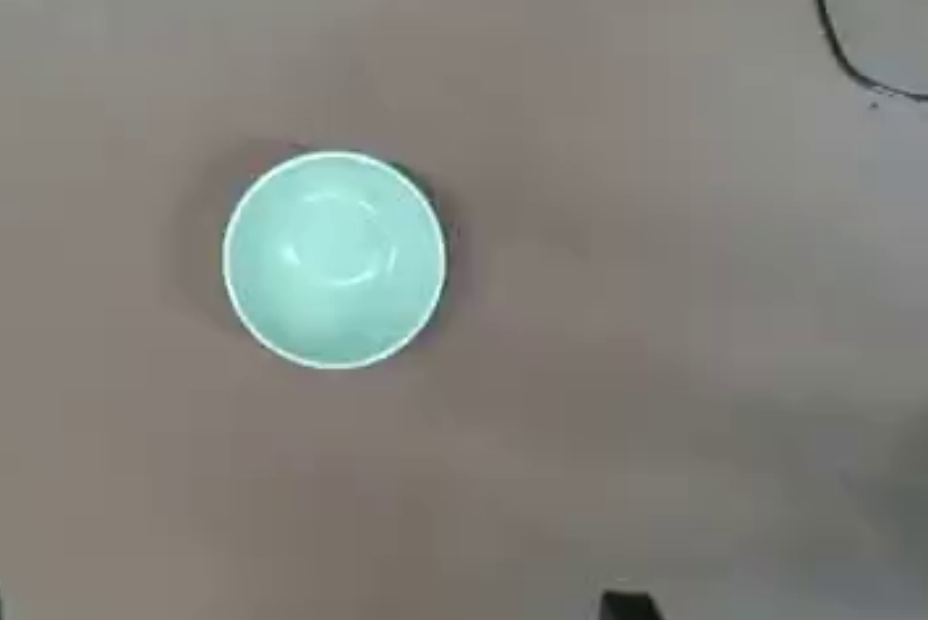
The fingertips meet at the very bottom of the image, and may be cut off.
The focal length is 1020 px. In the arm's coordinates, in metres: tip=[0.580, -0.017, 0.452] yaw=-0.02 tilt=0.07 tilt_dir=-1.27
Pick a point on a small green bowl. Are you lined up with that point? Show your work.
Small green bowl: at (335, 255)
Spot straight below the gripper: (342, 221)
Gap right in the picture ≈ -0.004 m
Gap up in the picture ≈ -0.021 m
Picture right, in the arm's axes = (cos(yaw), sin(yaw)) = (cos(-0.02), sin(-0.02)) = (1.000, -0.020)
Picture up, in the arm's axes = (-sin(yaw), cos(yaw)) = (0.020, 1.000)
Move = gap right × picture right + gap up × picture up = -0.004 × (1.000, -0.020) + (-0.021) × (0.020, 1.000) = (-0.004, -0.021) m
Goal = tip + move = (0.580, -0.017) + (-0.004, -0.021) = (0.576, -0.038) m
Distance to move = √((-0.004)² + (-0.021)²) = 0.021 m
Lined up (within 0.02 m)? 0.021 ≥ 0.02, so no
